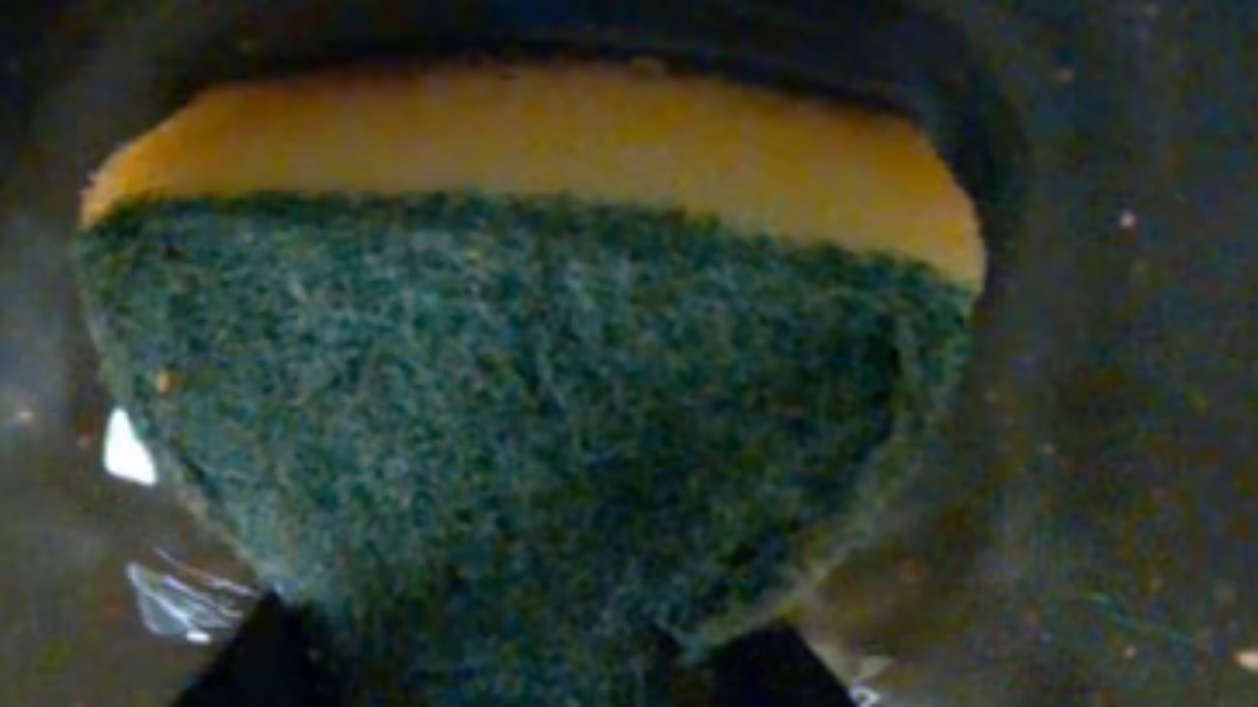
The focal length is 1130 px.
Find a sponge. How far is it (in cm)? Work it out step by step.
Location: (531, 310)
Opposite edges: (154, 445), (909, 445)
Apparent size = 909 - 154 = 755 px
Actual size: about 4.9 cm
Depth = focal length * actual size / apparent size = 1130 * 4.9 / 755 = 7.3 cm
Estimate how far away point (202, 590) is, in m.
0.10
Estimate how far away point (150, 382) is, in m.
0.07
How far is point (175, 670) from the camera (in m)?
0.10
